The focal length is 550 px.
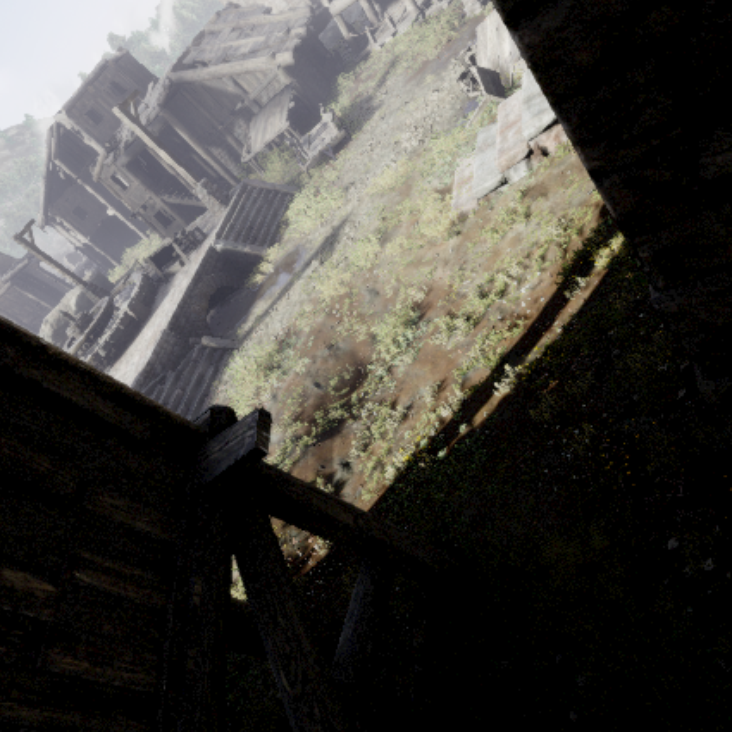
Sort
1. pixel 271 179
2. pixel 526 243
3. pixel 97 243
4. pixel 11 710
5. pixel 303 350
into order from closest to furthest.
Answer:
pixel 11 710 → pixel 526 243 → pixel 303 350 → pixel 271 179 → pixel 97 243

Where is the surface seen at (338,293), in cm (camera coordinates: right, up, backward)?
(-70, 181, -1410)

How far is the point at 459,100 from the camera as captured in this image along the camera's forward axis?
1628 centimetres

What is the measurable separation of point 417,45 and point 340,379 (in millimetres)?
16575

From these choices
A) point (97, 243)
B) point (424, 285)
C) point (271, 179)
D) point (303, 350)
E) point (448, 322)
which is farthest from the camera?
point (97, 243)

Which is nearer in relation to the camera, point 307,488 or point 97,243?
point 307,488

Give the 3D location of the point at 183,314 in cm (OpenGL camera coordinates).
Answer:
(-584, 163, -1771)

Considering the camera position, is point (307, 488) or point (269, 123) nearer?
point (307, 488)

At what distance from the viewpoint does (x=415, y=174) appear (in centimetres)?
1524

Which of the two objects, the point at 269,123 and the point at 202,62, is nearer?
the point at 269,123

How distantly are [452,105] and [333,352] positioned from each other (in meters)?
8.55

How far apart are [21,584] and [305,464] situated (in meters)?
8.22

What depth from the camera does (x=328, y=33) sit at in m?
35.1

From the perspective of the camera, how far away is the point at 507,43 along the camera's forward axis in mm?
14897

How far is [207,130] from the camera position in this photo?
29.5 m

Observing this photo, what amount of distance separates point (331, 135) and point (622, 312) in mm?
16571

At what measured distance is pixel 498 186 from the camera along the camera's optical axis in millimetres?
11888

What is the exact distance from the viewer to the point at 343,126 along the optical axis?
22210 mm

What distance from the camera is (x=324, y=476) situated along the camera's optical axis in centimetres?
1042

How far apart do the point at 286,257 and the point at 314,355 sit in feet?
20.7

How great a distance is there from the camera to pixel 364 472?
988 cm

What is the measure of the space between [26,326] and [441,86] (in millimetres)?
38570

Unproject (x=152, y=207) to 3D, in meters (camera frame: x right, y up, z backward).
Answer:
(-12.05, 8.88, -31.58)
